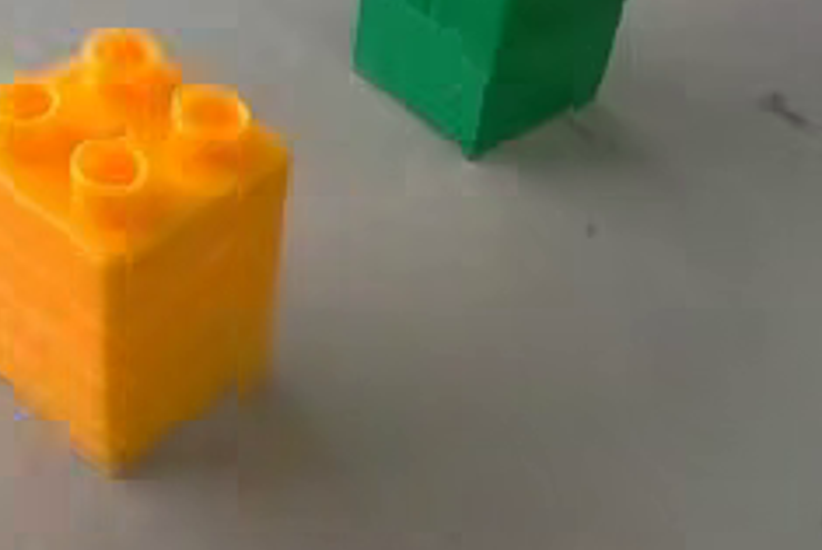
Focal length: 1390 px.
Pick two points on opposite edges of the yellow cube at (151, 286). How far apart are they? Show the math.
True size ≈ 4.9 cm
Edge pixels: (22, 78), (222, 399)
Apparent size = √((222 - 22)² + (399 - 78)²) = 378 px
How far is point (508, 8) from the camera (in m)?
0.204
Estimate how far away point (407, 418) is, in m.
0.189
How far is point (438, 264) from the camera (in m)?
0.209
